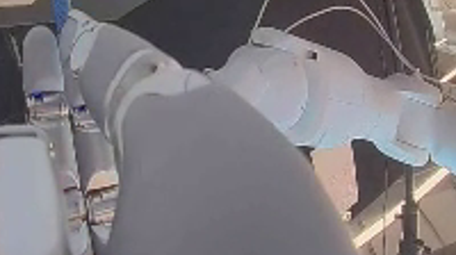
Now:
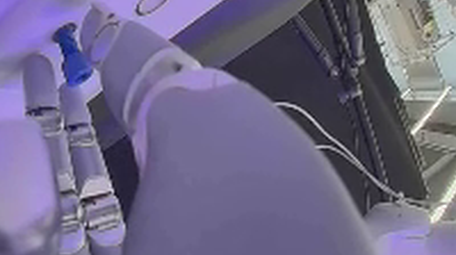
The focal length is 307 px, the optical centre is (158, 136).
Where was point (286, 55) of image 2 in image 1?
out of view
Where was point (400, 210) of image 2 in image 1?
[414, 80]
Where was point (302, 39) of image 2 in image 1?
out of view
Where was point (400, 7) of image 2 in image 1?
out of view
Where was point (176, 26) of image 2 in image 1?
out of view
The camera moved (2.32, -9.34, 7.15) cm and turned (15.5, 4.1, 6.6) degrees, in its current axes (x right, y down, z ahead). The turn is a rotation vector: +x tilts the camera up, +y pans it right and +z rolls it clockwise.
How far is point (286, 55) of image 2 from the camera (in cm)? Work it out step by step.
Match in image 1: out of view, so can't triangulate
Depth ≈ 64.2 cm
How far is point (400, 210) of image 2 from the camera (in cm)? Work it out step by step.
Match in image 1: (414, 80)
Lens distortion: too large to triangulate
Depth ≈ 35.3 cm
